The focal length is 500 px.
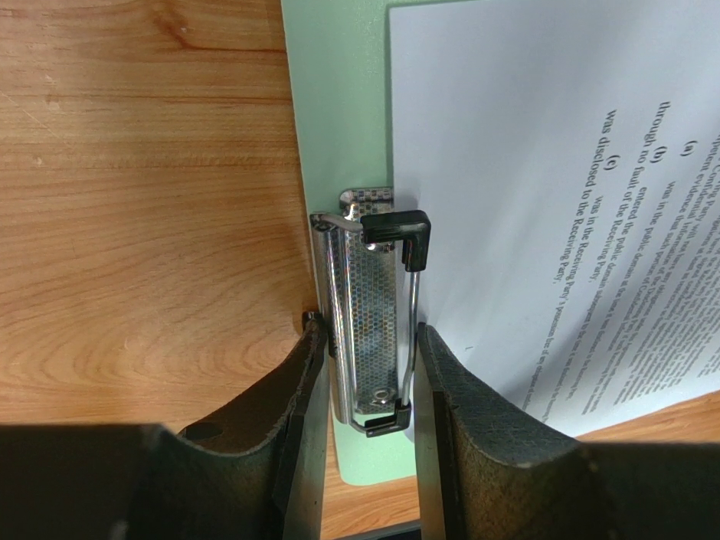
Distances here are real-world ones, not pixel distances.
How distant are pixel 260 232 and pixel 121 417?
3.22 inches

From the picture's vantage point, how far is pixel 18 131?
9.6 centimetres

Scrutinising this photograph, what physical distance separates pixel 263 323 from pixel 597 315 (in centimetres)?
12.2

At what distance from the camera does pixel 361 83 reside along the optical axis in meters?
0.103

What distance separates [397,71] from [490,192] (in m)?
0.042

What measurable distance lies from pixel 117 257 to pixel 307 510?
0.246ft

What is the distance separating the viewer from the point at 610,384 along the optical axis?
0.733 ft

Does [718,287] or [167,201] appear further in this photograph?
[718,287]

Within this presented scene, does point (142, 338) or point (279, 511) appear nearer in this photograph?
point (279, 511)

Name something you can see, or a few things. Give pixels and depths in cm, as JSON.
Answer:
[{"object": "clip", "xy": [369, 276], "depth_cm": 12.8}, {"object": "folder", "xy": [335, 97], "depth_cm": 10.4}]

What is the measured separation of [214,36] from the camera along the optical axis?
94mm

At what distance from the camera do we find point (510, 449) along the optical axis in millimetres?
64

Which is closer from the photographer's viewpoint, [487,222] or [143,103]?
[143,103]

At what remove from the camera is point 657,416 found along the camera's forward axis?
280 millimetres

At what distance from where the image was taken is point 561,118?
11.9cm

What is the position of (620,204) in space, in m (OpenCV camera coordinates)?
(0.078, -0.020, 0.145)

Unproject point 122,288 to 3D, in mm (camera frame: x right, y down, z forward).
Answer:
(-59, 5, 126)

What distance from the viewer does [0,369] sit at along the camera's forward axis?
13.3 centimetres
